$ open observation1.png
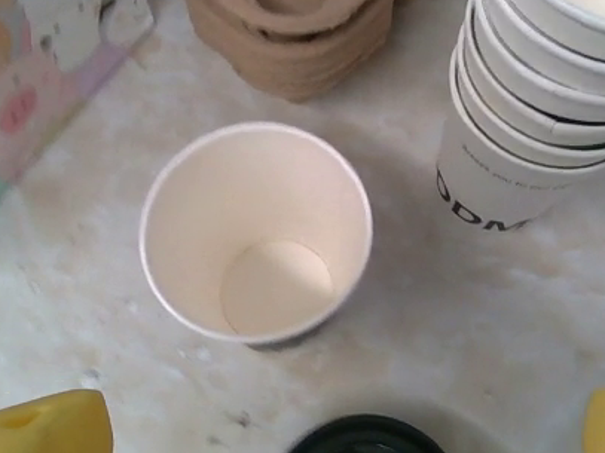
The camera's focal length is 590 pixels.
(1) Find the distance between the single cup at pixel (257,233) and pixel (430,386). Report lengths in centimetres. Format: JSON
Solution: {"value_cm": 12.4}
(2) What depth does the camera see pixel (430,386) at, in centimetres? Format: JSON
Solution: {"value_cm": 30.5}
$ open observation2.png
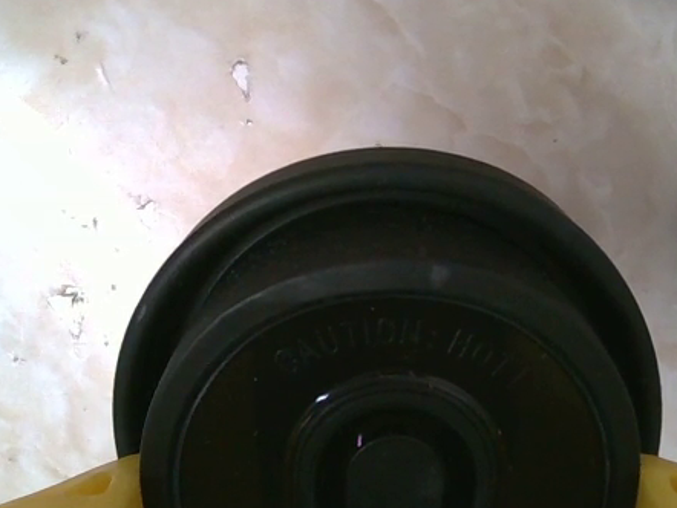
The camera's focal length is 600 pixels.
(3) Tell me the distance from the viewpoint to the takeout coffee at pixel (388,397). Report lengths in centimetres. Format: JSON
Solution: {"value_cm": 7.7}
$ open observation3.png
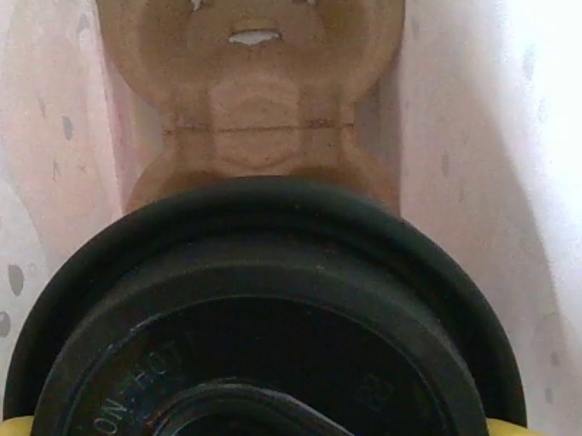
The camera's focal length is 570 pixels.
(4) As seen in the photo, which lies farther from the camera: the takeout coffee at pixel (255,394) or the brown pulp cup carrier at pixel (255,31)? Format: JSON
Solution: {"value": "brown pulp cup carrier"}
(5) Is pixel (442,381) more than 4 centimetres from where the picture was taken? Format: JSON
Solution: {"value": true}
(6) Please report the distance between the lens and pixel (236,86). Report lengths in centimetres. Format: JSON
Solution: {"value_cm": 20.8}
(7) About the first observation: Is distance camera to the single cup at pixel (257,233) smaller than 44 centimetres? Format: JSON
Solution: {"value": true}
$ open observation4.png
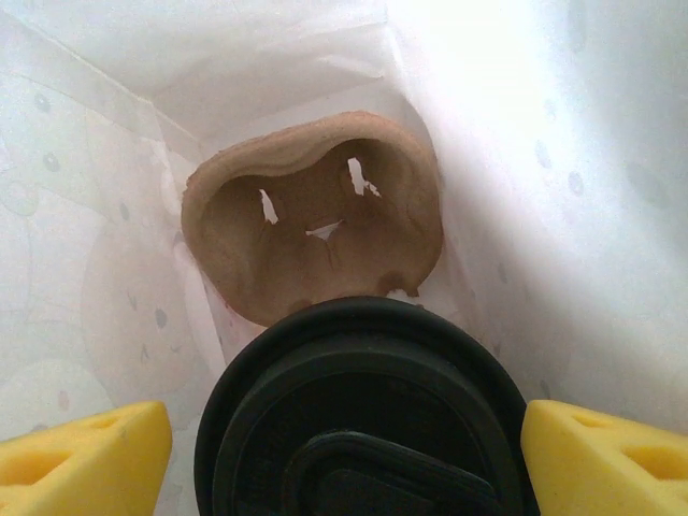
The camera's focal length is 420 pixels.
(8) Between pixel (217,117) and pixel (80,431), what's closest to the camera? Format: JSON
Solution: {"value": "pixel (80,431)"}
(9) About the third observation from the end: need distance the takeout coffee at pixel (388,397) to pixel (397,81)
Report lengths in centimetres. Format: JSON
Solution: {"value_cm": 13.9}
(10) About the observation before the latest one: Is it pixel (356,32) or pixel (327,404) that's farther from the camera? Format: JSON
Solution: {"value": "pixel (356,32)"}
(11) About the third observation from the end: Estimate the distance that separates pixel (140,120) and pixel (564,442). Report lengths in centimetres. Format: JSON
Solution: {"value_cm": 16.6}
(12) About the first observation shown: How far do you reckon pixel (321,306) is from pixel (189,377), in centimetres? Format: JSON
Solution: {"value_cm": 7.8}
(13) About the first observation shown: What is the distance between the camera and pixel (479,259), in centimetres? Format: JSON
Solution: {"value_cm": 32.8}
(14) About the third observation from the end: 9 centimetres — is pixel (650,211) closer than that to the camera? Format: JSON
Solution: {"value": false}
